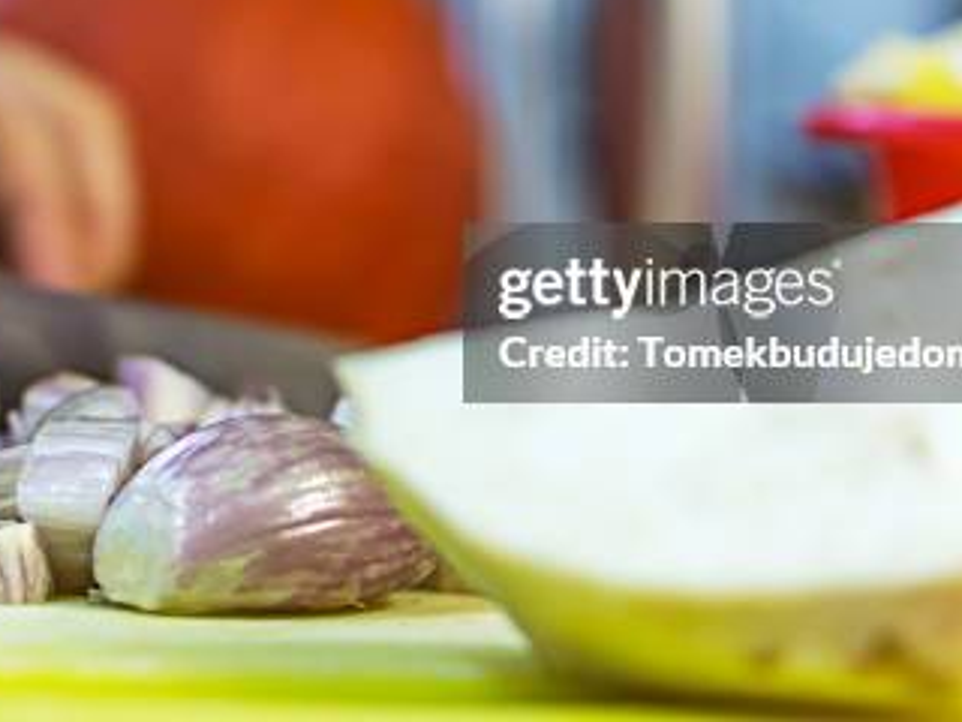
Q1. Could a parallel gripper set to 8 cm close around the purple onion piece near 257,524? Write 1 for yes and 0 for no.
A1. 1

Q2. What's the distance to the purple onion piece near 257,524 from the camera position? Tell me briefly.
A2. Its depth is about 62.6 cm.

